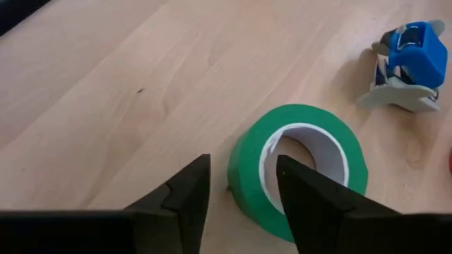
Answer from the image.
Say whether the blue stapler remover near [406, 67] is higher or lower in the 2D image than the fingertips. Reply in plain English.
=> In the 2D image, the blue stapler remover near [406, 67] appears higher than the fingertips.
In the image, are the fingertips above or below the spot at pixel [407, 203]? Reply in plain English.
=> In the image, the fingertips are above the spot at pixel [407, 203].
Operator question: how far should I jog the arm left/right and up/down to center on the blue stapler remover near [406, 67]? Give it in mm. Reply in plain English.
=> 83 mm to the right and 43 mm up, then it's aligned.
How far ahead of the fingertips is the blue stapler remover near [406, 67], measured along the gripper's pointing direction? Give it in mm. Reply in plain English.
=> Approximately 25 mm.
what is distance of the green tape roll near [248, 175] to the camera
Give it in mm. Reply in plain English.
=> Maybe 93 mm.
